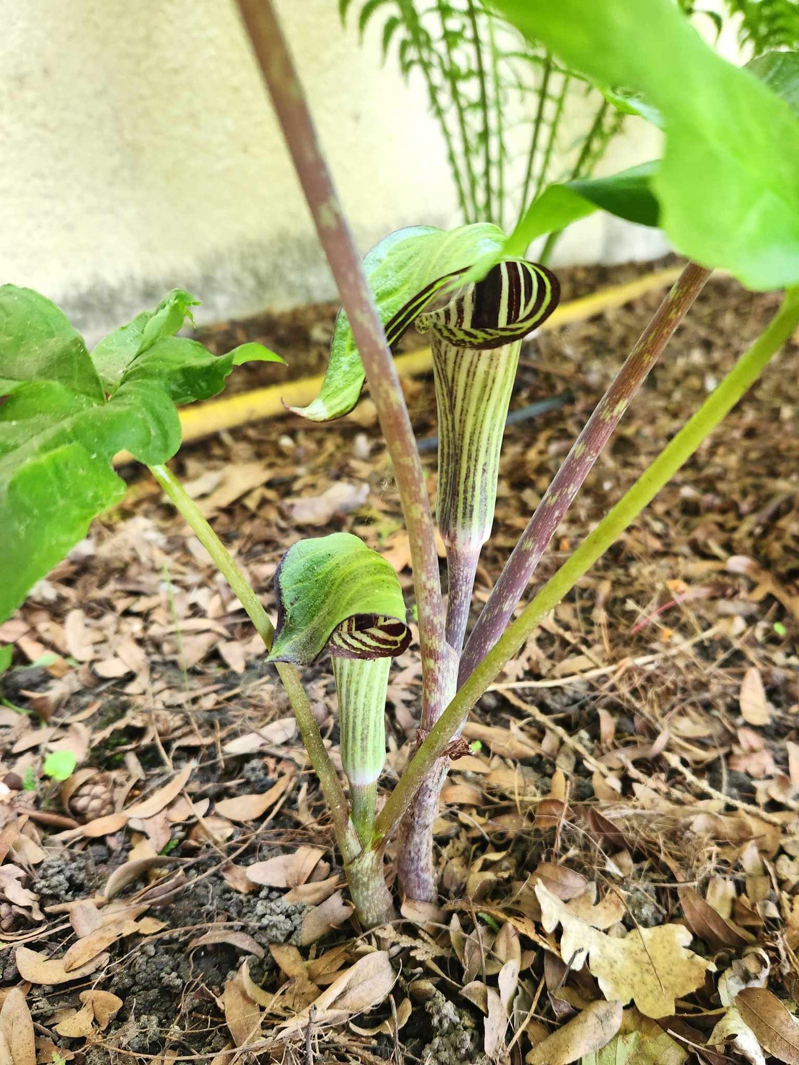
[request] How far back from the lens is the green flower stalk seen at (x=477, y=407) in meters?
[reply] 0.271
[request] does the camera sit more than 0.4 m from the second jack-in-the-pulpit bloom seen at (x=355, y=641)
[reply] nope
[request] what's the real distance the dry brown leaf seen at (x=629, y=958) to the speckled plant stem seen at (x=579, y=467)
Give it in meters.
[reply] 0.191
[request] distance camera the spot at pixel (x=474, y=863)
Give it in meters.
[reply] 0.357
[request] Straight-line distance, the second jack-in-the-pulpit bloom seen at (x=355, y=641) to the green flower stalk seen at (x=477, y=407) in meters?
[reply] 0.082
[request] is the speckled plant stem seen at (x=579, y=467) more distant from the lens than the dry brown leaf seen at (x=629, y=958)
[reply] nope
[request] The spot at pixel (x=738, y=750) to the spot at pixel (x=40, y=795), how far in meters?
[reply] 0.332
